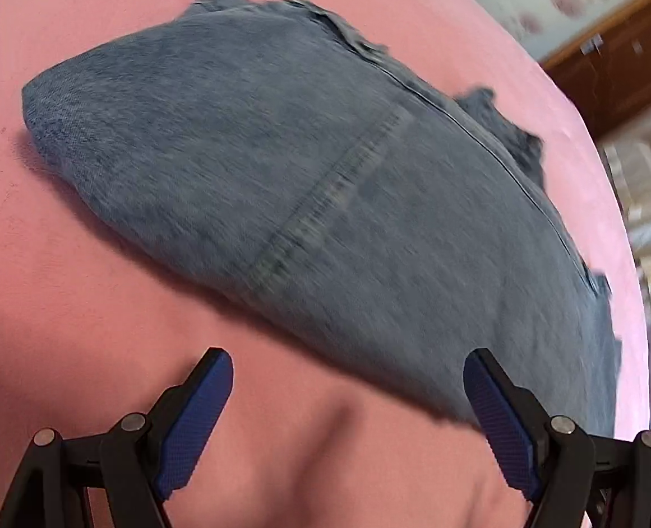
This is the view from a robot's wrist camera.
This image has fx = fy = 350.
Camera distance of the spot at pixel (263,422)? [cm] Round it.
Estimated at 12 cm.

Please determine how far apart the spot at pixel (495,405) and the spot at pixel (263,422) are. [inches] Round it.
Roughly 3 in in a straight line.

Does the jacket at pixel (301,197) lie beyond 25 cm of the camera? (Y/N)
N.

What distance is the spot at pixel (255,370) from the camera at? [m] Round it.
The spot at pixel (255,370) sits about 0.13 m away.

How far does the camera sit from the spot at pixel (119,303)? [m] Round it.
It's roughly 0.11 m from the lens.

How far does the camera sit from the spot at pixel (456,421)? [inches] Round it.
Estimated at 7 in.

